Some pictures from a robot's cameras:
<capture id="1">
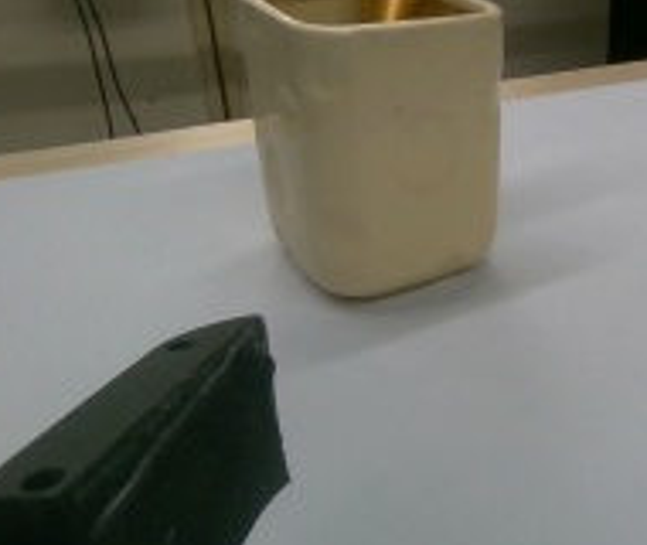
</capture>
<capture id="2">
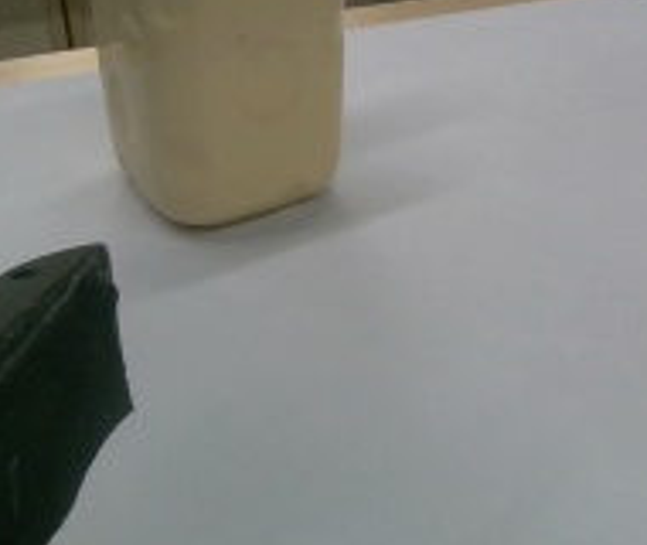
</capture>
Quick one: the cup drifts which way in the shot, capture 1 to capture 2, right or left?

Left.

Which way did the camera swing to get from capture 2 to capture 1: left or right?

Left.

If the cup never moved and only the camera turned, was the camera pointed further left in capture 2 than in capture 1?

No.

